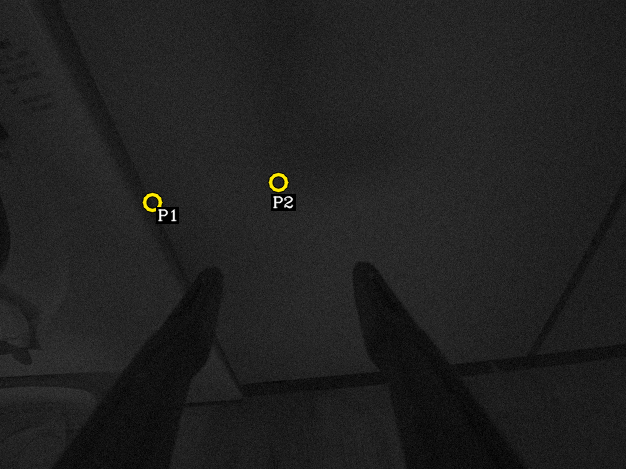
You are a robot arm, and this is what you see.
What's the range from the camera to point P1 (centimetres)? approximately 26.1 cm
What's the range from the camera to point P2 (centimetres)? approximately 26.1 cm
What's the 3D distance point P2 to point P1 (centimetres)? approximately 11.0 cm
